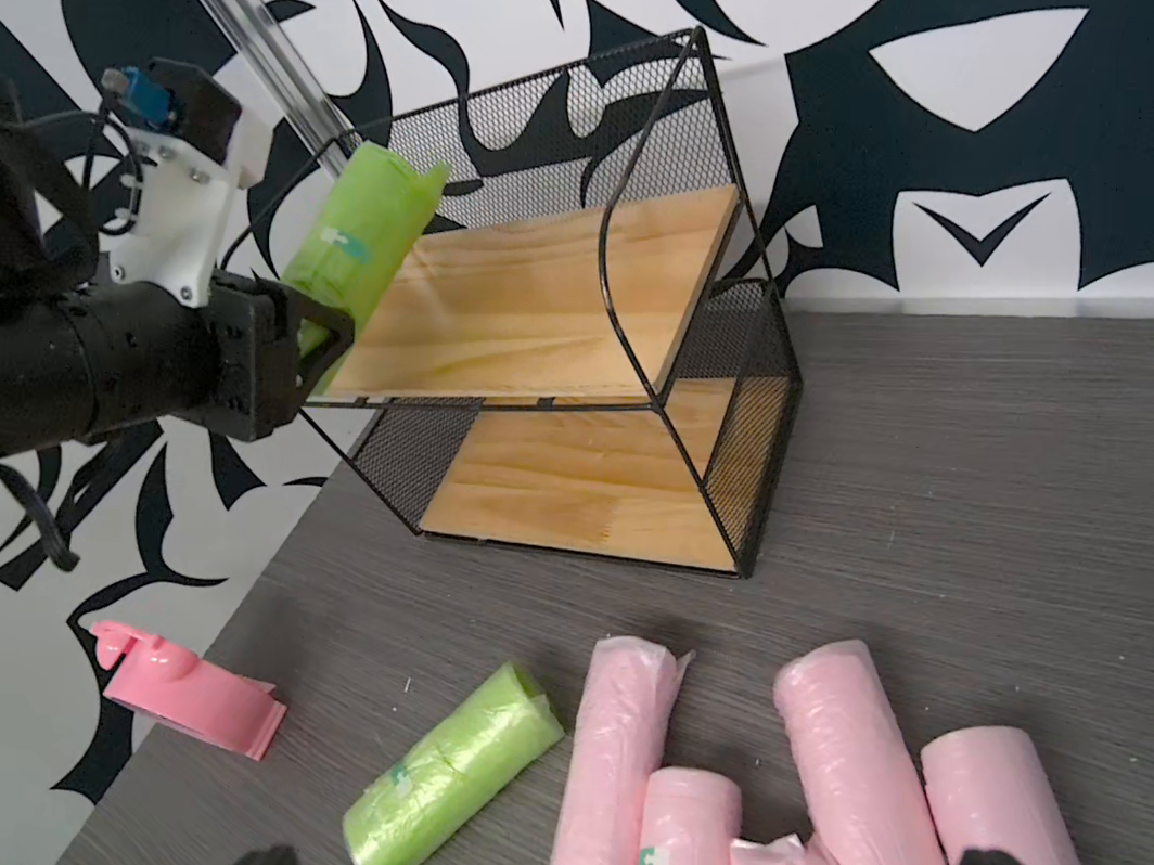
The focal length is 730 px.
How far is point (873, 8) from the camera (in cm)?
43.9
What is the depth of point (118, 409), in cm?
30.4
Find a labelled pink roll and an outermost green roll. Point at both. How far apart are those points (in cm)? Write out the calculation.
Labelled pink roll: pixel (861, 782), depth: about 33.3 cm
Outermost green roll: pixel (499, 727), depth: about 42.9 cm
Difference in the image plane: about 18.4 cm
Depth difference = 42.9 - 33.3 = 9.6 cm
Total distance = sqrt(difference in the image plane^2 + depth difference^2) = sqrt(18.4^2 + 9.6^2) = 20.8 cm
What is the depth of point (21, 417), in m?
0.27
